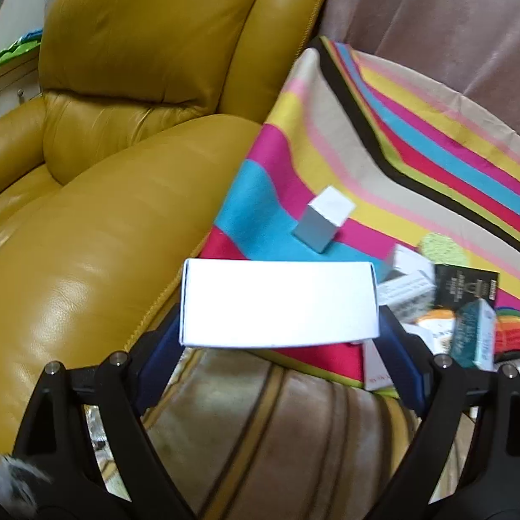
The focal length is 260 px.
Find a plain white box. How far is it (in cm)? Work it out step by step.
Position in the image: (278, 303)
Opposite edges: (278, 348), (280, 261)
Span in pixels = √((280 − 278)² + (348 − 261)²) = 87 px
Real span ≈ 3.4 cm
Distance from the camera = focal length × real span ÷ span in pixels = 260 × 3.4 ÷ 87 = 10.2 cm
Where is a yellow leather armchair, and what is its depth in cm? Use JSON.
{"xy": [88, 183], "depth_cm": 20.0}
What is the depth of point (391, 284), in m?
0.18
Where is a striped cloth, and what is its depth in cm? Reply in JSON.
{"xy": [467, 150], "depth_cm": 46.2}
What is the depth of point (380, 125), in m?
0.41
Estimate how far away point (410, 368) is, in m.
0.07
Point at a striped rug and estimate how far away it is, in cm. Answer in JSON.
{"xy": [278, 436], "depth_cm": 10.9}
